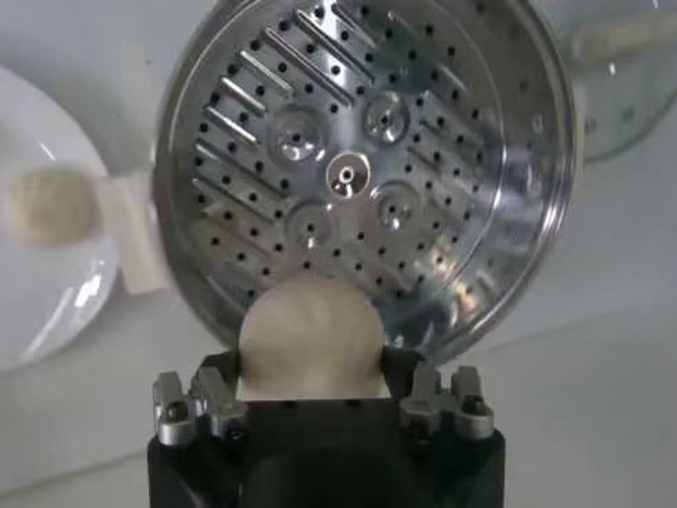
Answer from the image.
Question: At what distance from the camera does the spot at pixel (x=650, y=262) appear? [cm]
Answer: 67.6 centimeters

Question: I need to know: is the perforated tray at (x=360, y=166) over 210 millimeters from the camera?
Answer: Yes

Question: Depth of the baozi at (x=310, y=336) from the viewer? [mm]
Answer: 221 millimeters

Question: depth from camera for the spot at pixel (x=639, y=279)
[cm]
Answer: 68.3 centimeters

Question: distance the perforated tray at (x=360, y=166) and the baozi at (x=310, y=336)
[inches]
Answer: 7.4 inches

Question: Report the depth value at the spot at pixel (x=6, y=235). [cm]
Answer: 43.5 centimeters

